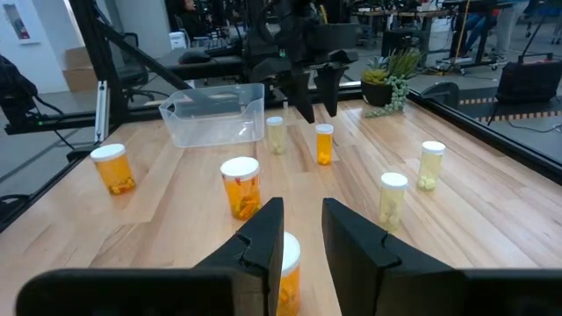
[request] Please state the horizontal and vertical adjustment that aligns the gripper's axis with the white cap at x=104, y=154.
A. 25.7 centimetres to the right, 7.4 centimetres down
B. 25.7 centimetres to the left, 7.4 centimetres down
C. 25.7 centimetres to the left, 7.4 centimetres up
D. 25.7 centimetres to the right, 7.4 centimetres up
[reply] B
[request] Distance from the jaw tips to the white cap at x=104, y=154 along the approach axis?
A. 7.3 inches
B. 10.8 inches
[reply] B
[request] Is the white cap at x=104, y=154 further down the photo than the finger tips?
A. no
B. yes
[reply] A
